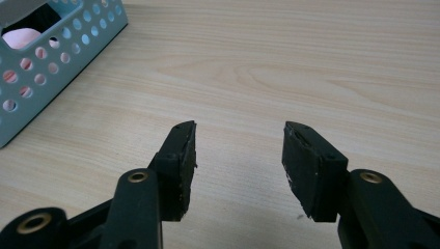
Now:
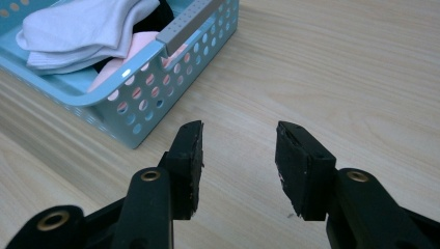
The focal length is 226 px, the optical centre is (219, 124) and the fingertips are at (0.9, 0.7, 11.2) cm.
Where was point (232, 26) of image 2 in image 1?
[120, 18]
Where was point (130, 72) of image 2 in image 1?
out of view
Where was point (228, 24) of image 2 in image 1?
[112, 15]
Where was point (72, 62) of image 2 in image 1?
out of view
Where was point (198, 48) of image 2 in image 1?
[71, 34]
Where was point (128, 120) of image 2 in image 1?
out of view
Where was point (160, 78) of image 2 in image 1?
[12, 60]
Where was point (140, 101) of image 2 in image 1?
out of view
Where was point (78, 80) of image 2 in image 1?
out of view
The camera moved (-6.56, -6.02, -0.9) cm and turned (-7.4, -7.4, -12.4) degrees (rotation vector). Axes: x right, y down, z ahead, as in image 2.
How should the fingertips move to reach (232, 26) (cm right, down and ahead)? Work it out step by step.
Match in image 1: (120, 18)
Lens distortion: small
Without the rotation = (120, 18) rotated by (7.4, 7.4, 12.4) degrees = (175, -31)
Shift in x = 175 - 232 = -57 px
Pixels from centre = 175 - 219 = -44 px
Depth = (focal length * move right - pixels from centre * move ahead) / shift = (226 * (-6.56) - (-44) * (-0.9)) / (-57) = (-1482.56 - 39.6) / (-57) = -1522.16 / (-57) = 26.7 cm
Right of the camera = (x - centre x) * depth / focal length = (232 - 219) * 26.7 / 226 = 1.5 cm
Down from the camera = (y - centre y) * depth / focal length = (26 - 124) * 26.7 / 226 = -11.6 cm
From the fingertips = (right, down, depth) - fingertips = (1.5, -11.6, 26.7) - (0.9, 0.7, 11.2) = (0.6, -12.3, 15.5) cm
Between the fingers? no
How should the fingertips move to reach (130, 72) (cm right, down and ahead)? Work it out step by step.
Match in image 1: out of view, so can't triangulate
Estimated depth ~ 13.6 cm
Right of the camera = (x - centre x) * depth / focal length = (130 - 219) * 13.6 / 226 = -5.4 cm
Down from the camera = (y - centre y) * depth / focal length = (72 - 124) * 13.6 / 226 = -3.1 cm
From the fingertips = (right, down, depth) - fingertips = (-5.4, -3.1, 13.6) - (0.9, 0.7, 11.2) = (-6.3, -3.8, 2.4) cm
Between the fingers? no
